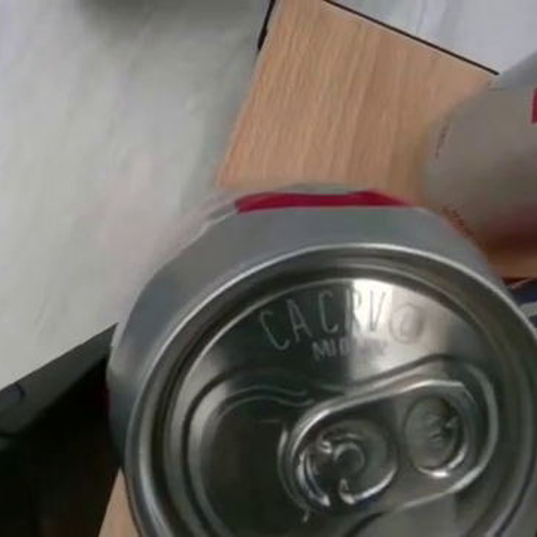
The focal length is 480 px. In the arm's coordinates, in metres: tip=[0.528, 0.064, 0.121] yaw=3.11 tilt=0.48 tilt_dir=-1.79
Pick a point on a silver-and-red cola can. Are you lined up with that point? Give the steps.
Silver-and-red cola can: at (336, 403)
Spot straight below the gripper: (291, 352)
Error right in the image ≈ -0.003 m
Error up in the image ≈ -0.003 m
Image right, in the arm's axes = (cos(yaw), sin(yaw)) = (cos(3.11), sin(3.11)) = (-1.000, 0.032)
Image up, in the arm's axes = (-sin(yaw), cos(yaw)) = (-0.032, -1.000)
Move = error right × image right + error up × image up = -0.003 × (-1.000, 0.032) + (-0.003) × (-0.032, -1.000) = (0.003, 0.003) m
Goal = tip + move = (0.528, 0.064) + (0.003, 0.003) = (0.531, 0.067) m
Distance to move = √(0.003² + 0.003²) = 0.004 m
Lined up (within 0.02 m)? 0.004 < 0.02, so yes
